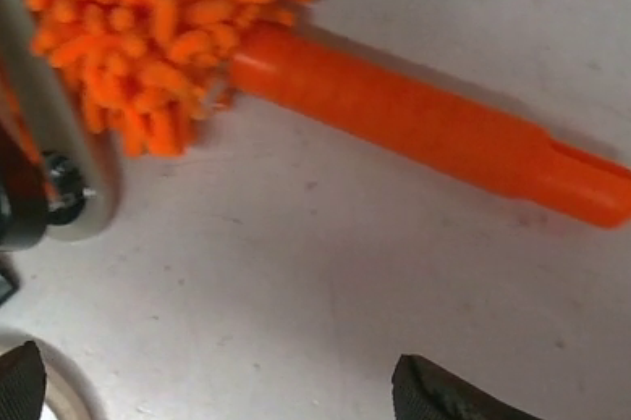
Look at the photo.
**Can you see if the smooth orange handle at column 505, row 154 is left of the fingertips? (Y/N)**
N

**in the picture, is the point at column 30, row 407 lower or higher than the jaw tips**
lower

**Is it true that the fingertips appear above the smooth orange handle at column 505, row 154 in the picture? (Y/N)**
N

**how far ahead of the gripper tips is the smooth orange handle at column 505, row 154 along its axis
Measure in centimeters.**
7.8cm

